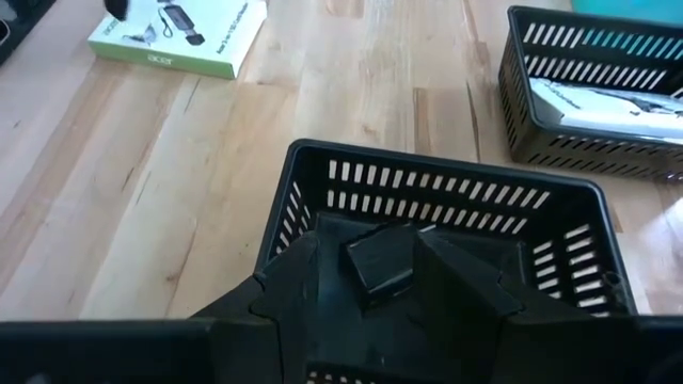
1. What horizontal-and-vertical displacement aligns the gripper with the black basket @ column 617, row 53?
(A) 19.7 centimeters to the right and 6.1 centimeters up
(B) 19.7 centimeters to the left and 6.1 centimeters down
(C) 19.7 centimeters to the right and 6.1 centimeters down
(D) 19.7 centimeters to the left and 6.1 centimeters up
A
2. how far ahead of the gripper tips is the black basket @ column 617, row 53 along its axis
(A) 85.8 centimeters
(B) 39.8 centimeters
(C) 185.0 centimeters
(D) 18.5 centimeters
D
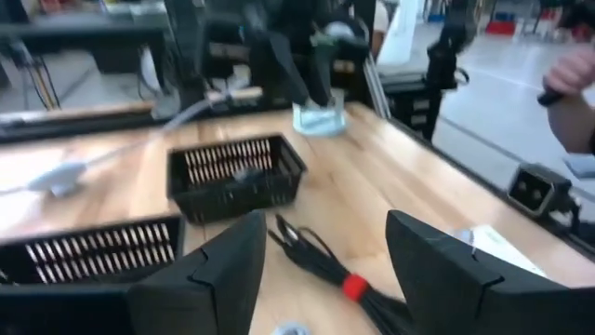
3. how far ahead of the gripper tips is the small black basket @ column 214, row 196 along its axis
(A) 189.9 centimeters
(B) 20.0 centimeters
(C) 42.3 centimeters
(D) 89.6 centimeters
B
